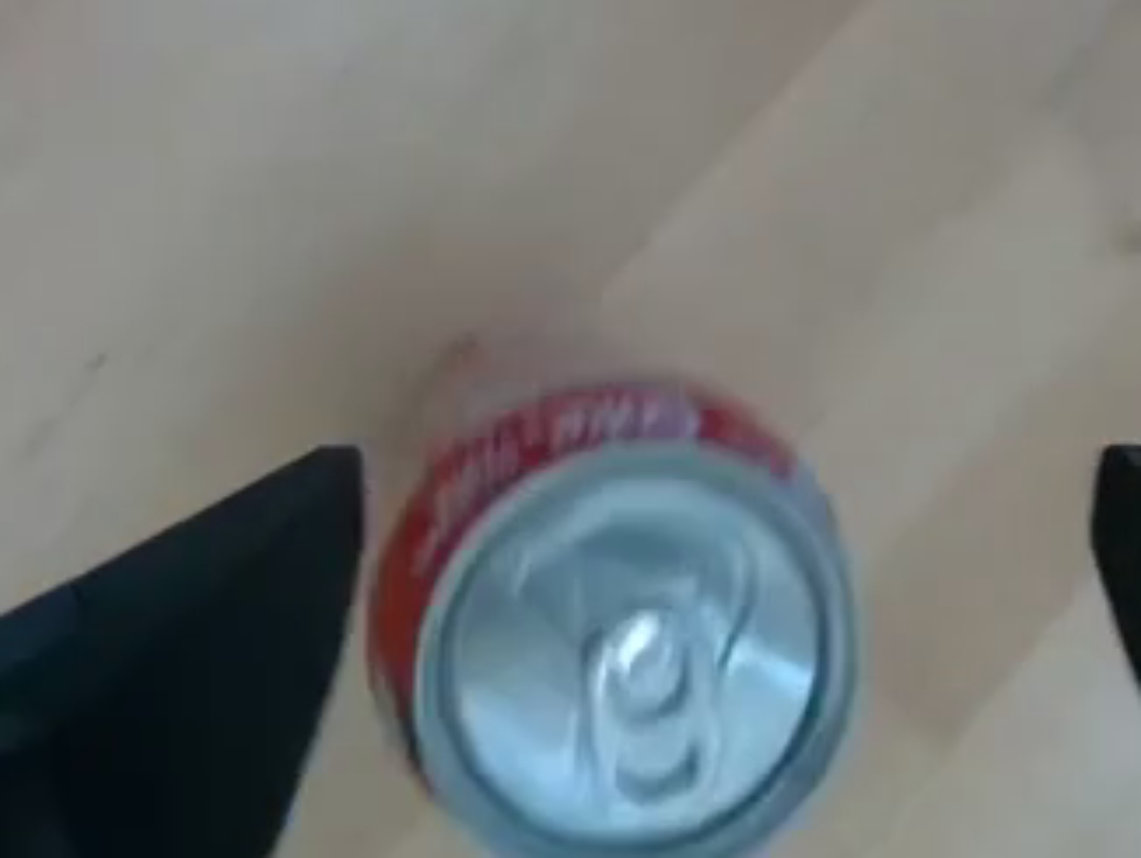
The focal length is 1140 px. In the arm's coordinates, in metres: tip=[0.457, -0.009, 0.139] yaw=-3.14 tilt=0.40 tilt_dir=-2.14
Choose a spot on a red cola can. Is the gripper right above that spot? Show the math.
Red cola can: at (614, 632)
Spot straight below the gripper: (639, 447)
Error right in the image ≈ -0.003 m
Error up in the image ≈ -0.024 m
Image right, in the arm's axes = (cos(yaw), sin(yaw)) = (cos(-3.14), sin(-3.14)) = (-1.000, -0.002)
Image up, in the arm's axes = (-sin(yaw), cos(yaw)) = (0.002, -1.000)
Move = error right × image right + error up × image up = -0.003 × (-1.000, -0.002) + (-0.024) × (0.002, -1.000) = (0.003, 0.024) m
Target = tip + move = (0.457, -0.009) + (0.003, 0.024) = (0.460, 0.015) m
Distance to move = √(0.003² + 0.024²) = 0.024 m
Lined up (within 0.02 m)? 0.024 ≥ 0.02, so no
